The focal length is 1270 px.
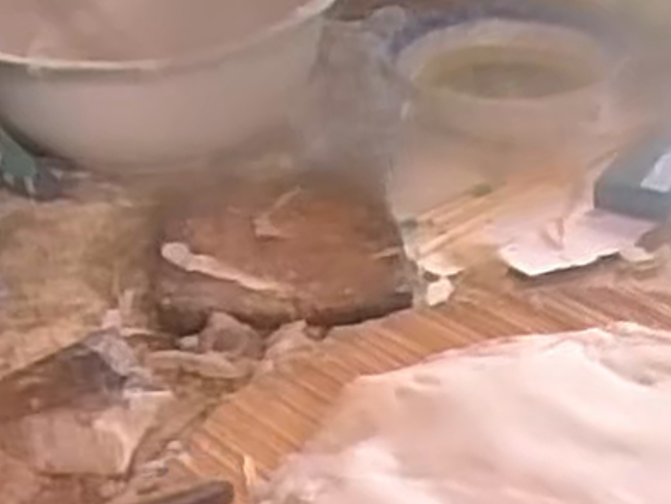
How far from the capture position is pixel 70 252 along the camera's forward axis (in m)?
0.794

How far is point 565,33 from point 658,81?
0.083 m

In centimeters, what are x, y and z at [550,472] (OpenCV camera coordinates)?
(9.9, 10.1, 57.5)

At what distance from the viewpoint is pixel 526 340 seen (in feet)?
2.201

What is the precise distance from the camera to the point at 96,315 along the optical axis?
28.72 inches

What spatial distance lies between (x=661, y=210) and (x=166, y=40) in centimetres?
36.8

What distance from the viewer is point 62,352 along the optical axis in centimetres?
67.5

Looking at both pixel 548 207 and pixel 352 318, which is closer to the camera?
pixel 352 318

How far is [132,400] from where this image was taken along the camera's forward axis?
0.640m

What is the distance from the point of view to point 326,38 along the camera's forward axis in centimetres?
93.0

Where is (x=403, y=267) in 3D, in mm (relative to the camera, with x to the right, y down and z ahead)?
(40, 10, 753)

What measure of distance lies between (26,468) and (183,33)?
1.328 ft

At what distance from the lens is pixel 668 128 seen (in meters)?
0.888

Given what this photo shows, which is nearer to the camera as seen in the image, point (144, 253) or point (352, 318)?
point (352, 318)

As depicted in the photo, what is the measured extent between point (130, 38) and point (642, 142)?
0.375 meters

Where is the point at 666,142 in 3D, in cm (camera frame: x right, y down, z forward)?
(22.4, -7.3, 87.1)

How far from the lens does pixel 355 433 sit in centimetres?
59.2

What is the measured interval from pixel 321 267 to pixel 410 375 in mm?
151

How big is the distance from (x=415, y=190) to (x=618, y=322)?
197mm

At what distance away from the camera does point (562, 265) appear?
766mm
